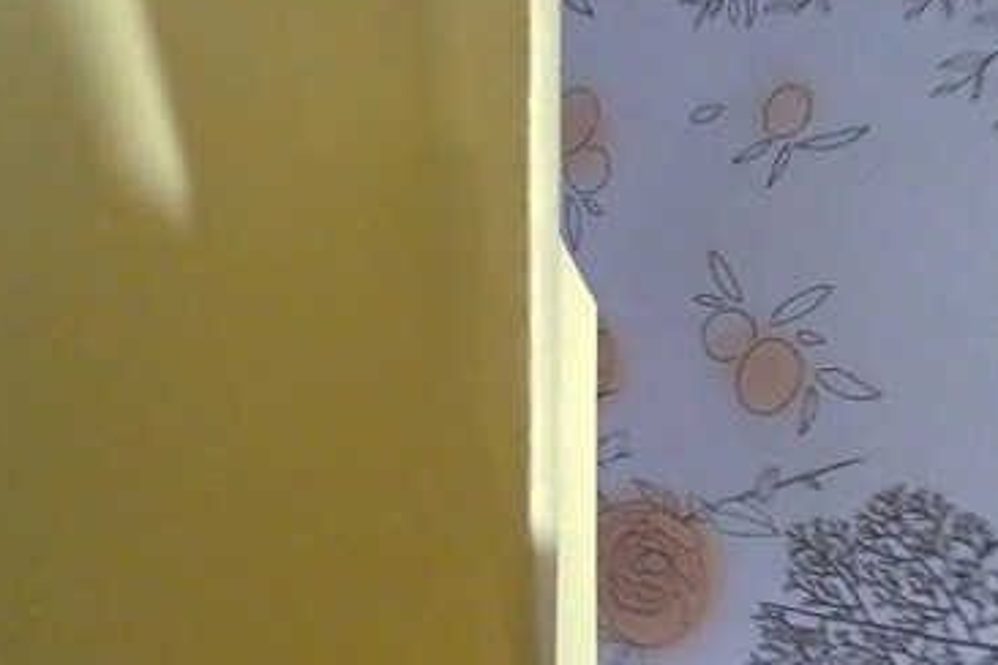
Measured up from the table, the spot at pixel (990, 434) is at 0cm.
